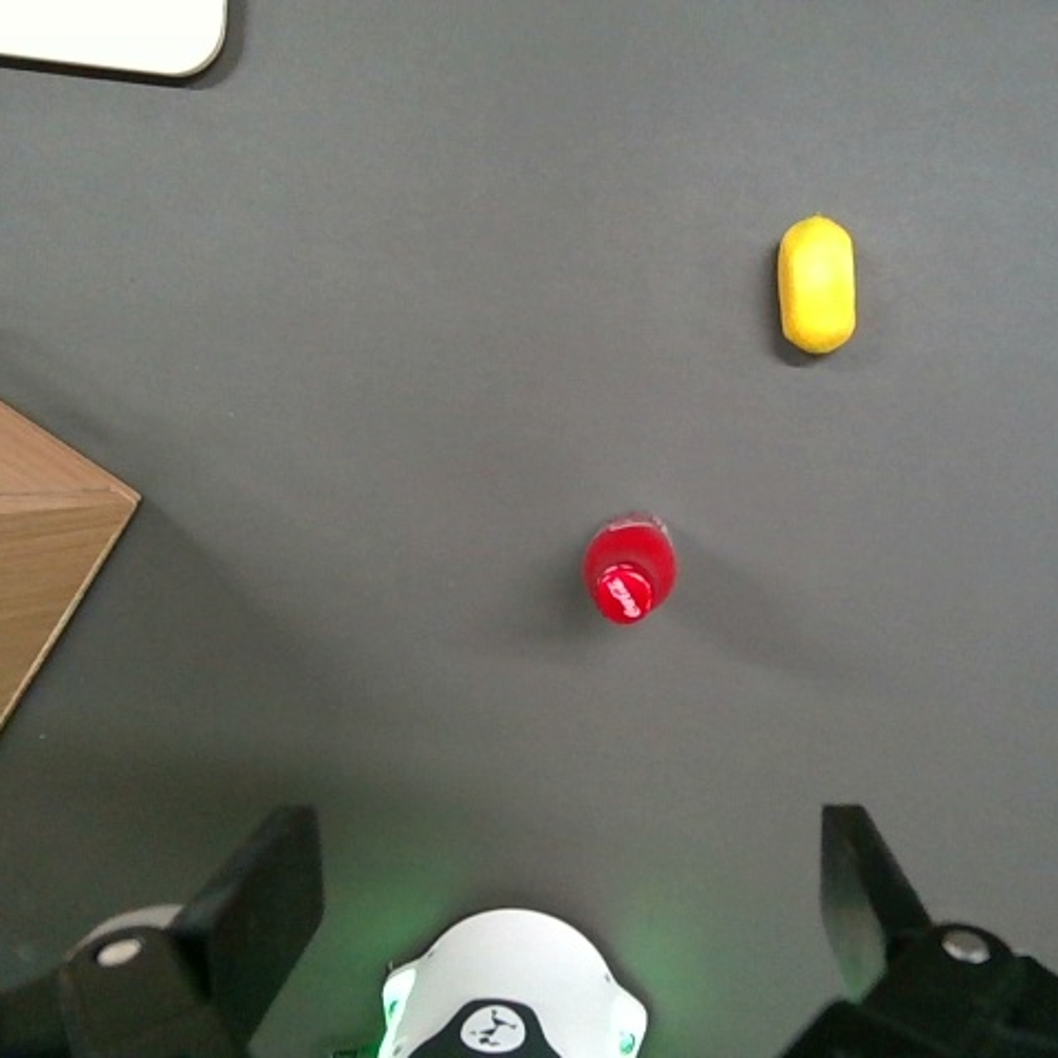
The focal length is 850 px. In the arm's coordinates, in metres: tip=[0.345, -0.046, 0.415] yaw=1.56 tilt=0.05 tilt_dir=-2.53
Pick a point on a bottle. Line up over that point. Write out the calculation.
Bottle: pixel (631, 563)
Where the gripper would land: (611, 597)
Gap right in the image ≈ 0.010 m
Gap up in the image ≈ 0.014 m
Image right, in the arm's axes = (cos(yaw), sin(yaw)) = (cos(1.56), sin(1.56)) = (0.011, 1.000)
Image up, in the arm's axes = (-sin(yaw), cos(yaw)) = (-1.000, 0.011)
Move = gap right * image right + gap up * image up = 0.010 * (0.011, 1.000) + 0.014 * (-1.000, 0.011) = (-0.014, 0.010) m
Goal = tip + move = (0.345, -0.046) + (-0.014, 0.010) = (0.331, -0.036) m
Length of the move = sqrt((-0.014)^2 + 0.010^2) = 0.017 m
Lined up to begin with (within 0.02 m)? 0.017 < 0.02, so yes
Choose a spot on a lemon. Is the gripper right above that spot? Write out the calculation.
Lemon: pixel (816, 247)
Where the gripper would land: (611, 597)
Gap right in the image ≈ 0.123 m
Gap up in the image ≈ 0.187 m
Image right, in the arm's axes = (cos(yaw), sin(yaw)) = (cos(1.56), sin(1.56)) = (0.011, 1.000)
Image up, in the arm's axes = (-sin(yaw), cos(yaw)) = (-1.000, 0.011)
Move = gap right * image right + gap up * image up = 0.123 * (0.011, 1.000) + 0.187 * (-1.000, 0.011) = (-0.186, 0.125) m
Goal = tip + move = (0.345, -0.046) + (-0.186, 0.125) = (0.159, 0.079) m
Length of the move = sqrt((-0.186)^2 + 0.125^2) = 0.224 m
Lined up (within 0.02 m)? 0.224 >= 0.02, so no
